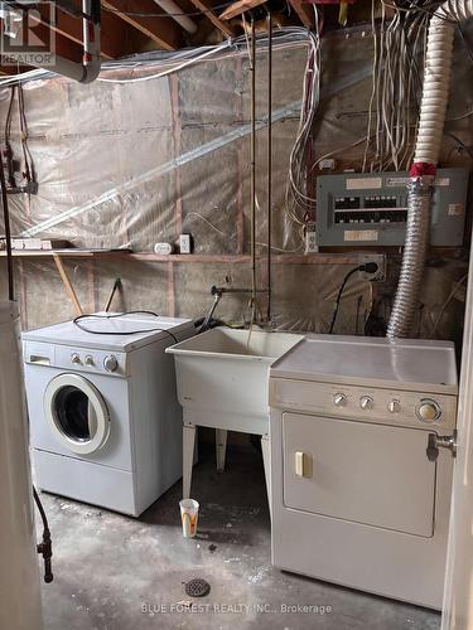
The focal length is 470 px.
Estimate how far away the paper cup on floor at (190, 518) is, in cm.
213.5
